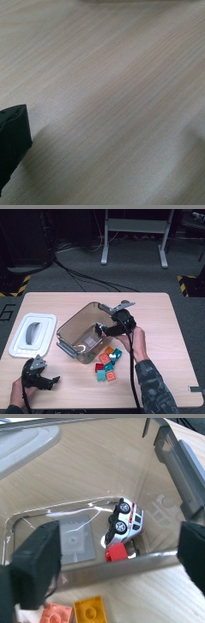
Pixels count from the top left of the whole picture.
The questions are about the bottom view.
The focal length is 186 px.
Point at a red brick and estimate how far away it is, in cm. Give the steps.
Position in the image: (116, 553)
Opposite edges: (105, 555), (125, 550)
Size in the image = √((125 − 105)² + (555 − 550)²) = 21 px
Physical size ≈ 2.6 cm
Depth = focal length × physical size ÷ size in the image = 186 × 2.6 ÷ 21 = 23.0 cm
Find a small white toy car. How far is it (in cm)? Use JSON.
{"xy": [126, 522], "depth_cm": 22.8}
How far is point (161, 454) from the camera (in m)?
0.188
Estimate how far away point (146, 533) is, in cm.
25.9
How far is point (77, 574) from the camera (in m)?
0.112
